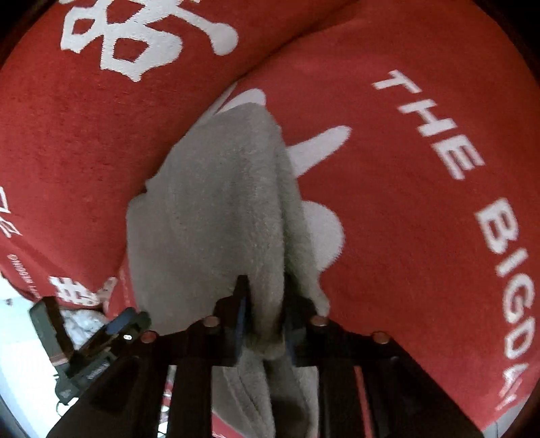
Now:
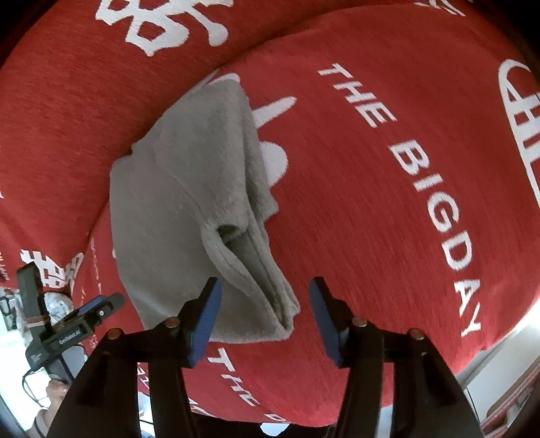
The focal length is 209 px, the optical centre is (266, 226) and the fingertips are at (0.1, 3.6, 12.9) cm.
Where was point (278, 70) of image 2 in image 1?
[319, 82]
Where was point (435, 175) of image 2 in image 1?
[521, 251]
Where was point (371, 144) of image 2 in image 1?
[455, 207]
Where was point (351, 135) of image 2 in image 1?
[427, 192]
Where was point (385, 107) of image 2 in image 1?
[470, 144]
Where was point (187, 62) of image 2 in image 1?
[190, 80]
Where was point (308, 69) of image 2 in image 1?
[360, 81]
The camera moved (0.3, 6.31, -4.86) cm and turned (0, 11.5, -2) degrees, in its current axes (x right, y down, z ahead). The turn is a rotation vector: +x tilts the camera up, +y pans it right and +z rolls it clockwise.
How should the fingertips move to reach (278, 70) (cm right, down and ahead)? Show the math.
In image 1: (319, 82)
Lens distortion: too large to triangulate
Estimated depth ≈ 18.6 cm
Right of the camera ≈ 1.3 cm
Down from the camera ≈ -17.6 cm
From the fingertips = (right, down, depth) - fingertips = (1.3, -17.6, 18.6) - (0.1, 3.6, 12.9) = (1.2, -21.2, 5.7) cm
Between the fingers? no
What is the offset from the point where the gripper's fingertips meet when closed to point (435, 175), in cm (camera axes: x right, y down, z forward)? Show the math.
In image 1: (521, 251)
Lens distortion: too large to triangulate
Estimated depth ≈ 12.9 cm
Right of the camera ≈ 14.3 cm
Down from the camera ≈ -4.3 cm
From the fingertips = (right, down, depth) - fingertips = (14.3, -4.3, 12.9) - (0.1, 3.6, 12.9) = (14.2, -7.9, 0.0) cm
Between the fingers? no
